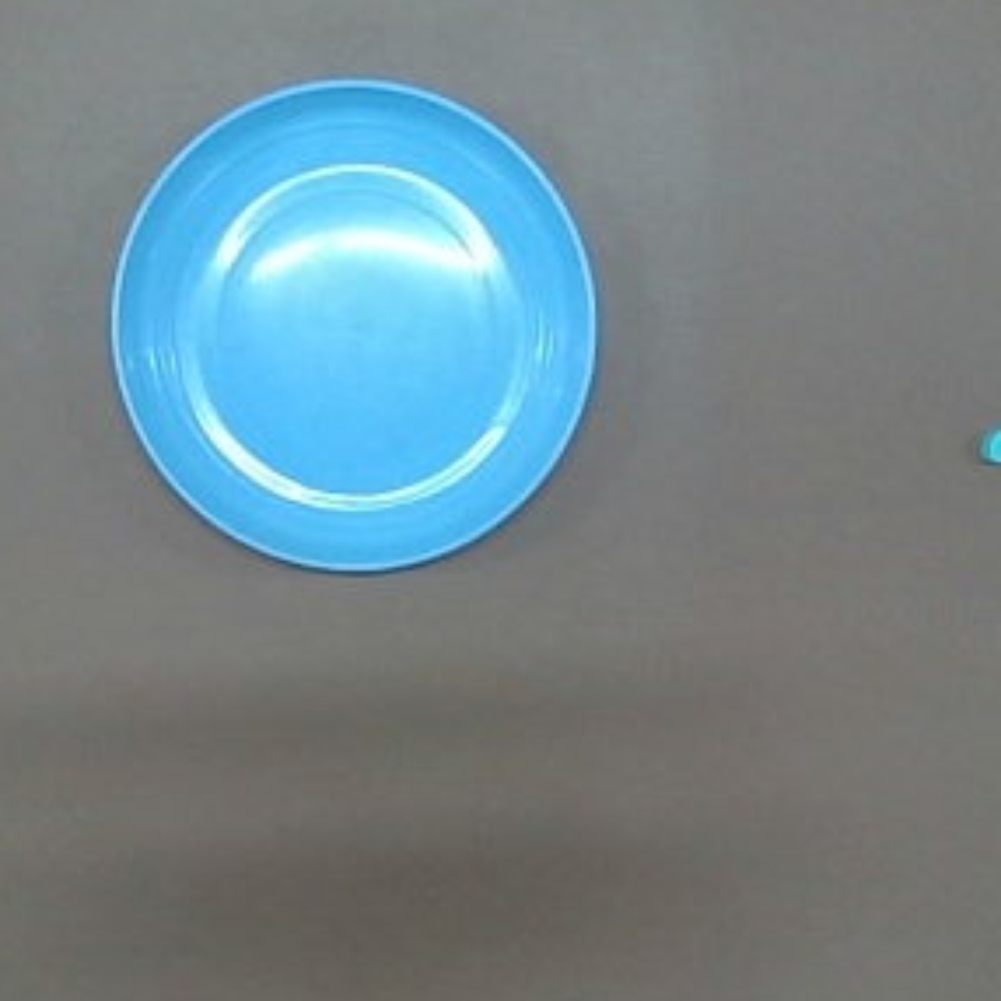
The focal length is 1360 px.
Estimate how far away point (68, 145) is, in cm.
56.0
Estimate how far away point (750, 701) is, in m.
0.61
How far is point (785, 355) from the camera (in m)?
0.59
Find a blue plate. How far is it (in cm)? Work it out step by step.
Location: (355, 334)
Edges: (355, 82), (355, 568)
Size in pixels = 568 − 82 = 486 px
Physical size ≈ 19.9 cm
Depth = focal length × physical size ÷ size in pixels = 1360 × 19.9 ÷ 486 = 55.7 cm
